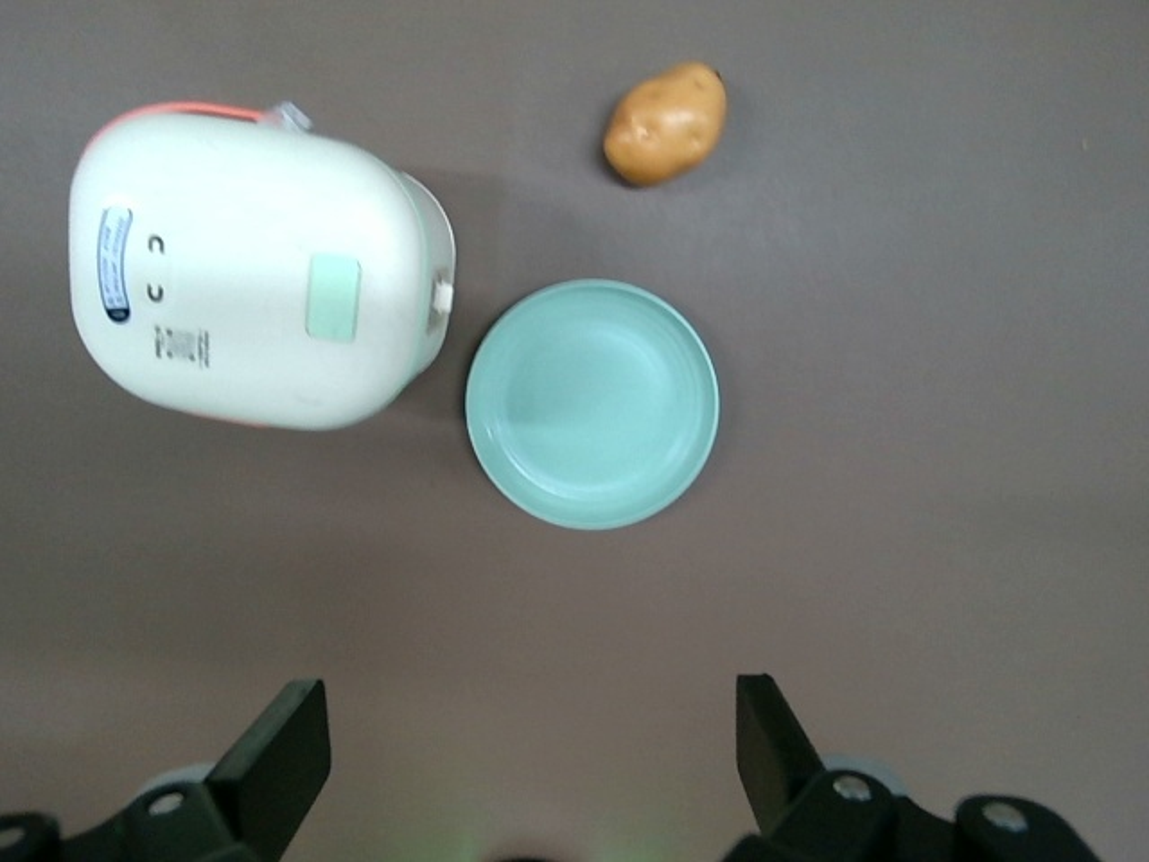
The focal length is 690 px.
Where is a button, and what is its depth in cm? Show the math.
Pixel: (333, 286)
Edges: (329, 341), (336, 253)
Size in pixels = sqrt((336 - 329)^2 + (341 - 253)^2) = 88 px
Physical size ≈ 4.6 cm
Distance from the camera = focal length * physical size / size in pixels = 690 * 4.6 / 88 = 36.1 cm
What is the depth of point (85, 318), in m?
0.368
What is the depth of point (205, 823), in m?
0.091
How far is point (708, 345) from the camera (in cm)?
55.6
